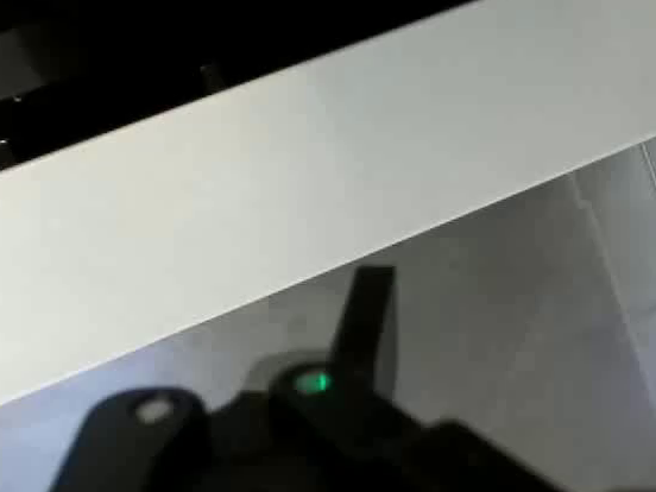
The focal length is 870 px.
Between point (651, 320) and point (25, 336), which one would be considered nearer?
point (25, 336)

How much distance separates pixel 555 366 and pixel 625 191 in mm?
121

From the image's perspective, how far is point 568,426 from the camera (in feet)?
1.809

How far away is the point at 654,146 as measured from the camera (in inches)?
20.14

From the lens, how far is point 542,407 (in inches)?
21.62

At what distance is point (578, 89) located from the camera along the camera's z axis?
1.169 ft

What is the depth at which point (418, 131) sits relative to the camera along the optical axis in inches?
13.87

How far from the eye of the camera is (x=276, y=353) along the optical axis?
538mm

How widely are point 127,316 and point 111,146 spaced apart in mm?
65

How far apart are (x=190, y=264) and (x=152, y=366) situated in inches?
7.86

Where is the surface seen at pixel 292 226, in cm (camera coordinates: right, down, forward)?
(-1.3, -0.8, 35.2)

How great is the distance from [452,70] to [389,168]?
0.048 meters

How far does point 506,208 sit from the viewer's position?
53.8cm

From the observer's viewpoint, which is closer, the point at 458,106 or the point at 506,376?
the point at 458,106

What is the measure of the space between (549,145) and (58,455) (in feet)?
1.123

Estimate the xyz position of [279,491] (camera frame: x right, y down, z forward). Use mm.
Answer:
(-6, 32, 117)

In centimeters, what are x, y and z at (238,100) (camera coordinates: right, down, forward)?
(-3.4, -5.7, 34.8)

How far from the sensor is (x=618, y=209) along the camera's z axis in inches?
21.17

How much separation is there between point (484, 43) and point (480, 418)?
27.7 centimetres

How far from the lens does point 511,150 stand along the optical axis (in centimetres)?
35.5

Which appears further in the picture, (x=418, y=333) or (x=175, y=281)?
(x=418, y=333)
